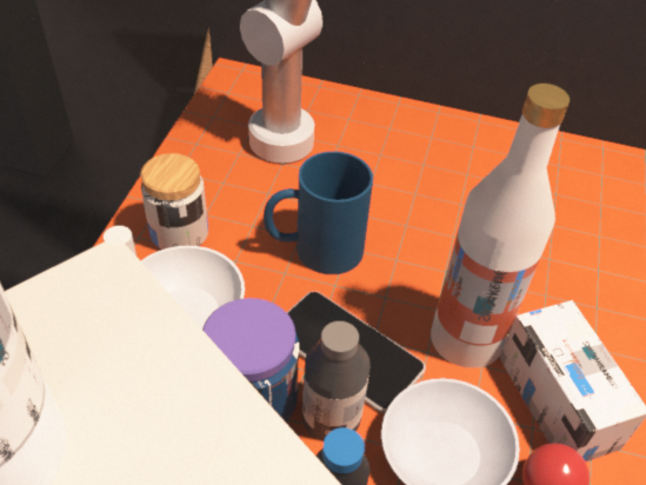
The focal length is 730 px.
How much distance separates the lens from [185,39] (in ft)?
8.299

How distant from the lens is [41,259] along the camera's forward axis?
184.3cm

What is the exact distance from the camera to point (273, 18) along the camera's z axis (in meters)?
0.774

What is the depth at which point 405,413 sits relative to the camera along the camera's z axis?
26.03 inches

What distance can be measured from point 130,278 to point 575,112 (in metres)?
0.733

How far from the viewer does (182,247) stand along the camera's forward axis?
0.758 metres

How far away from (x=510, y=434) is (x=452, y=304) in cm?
12.9

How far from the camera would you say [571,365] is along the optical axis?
2.096 feet

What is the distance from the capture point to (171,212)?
2.473ft

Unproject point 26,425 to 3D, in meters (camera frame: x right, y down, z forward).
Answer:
(-0.117, 0.073, 0.290)

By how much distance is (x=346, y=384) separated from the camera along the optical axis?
590 millimetres

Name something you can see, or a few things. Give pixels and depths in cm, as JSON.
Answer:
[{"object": "bowl", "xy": [450, 442], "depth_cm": 65.8}, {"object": "ball", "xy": [555, 477], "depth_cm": 58.6}, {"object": "box", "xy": [571, 381], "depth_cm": 62.7}, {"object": "jar", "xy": [174, 201], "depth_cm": 74.9}]

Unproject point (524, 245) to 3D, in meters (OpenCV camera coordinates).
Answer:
(0.164, 0.002, 0.585)

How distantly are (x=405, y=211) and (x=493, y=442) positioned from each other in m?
0.314

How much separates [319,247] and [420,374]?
6.72 inches
